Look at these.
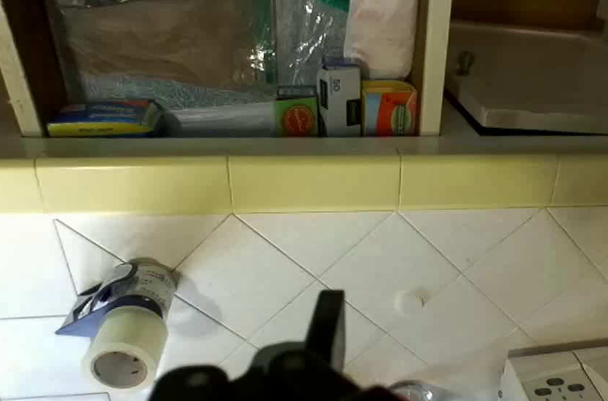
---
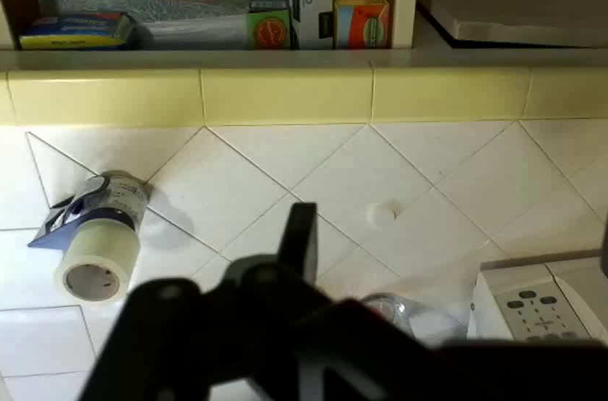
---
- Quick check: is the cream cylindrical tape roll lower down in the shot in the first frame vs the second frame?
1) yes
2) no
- 1
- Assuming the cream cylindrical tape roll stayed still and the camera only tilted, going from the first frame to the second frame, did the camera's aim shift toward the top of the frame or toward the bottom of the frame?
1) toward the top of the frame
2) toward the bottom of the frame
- 2
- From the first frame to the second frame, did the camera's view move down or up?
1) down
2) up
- 1
